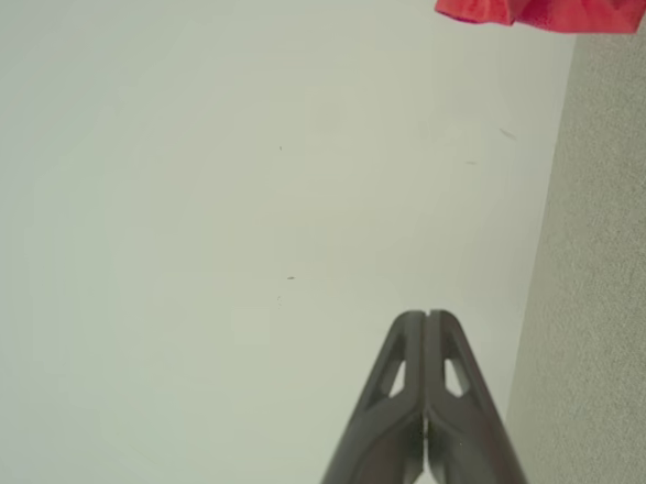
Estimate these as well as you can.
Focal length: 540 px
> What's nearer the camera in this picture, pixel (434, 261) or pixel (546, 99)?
Pixel (546, 99)
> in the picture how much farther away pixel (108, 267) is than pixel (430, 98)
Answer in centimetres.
Approx. 12.1 centimeters
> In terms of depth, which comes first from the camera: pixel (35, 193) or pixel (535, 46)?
Pixel (535, 46)
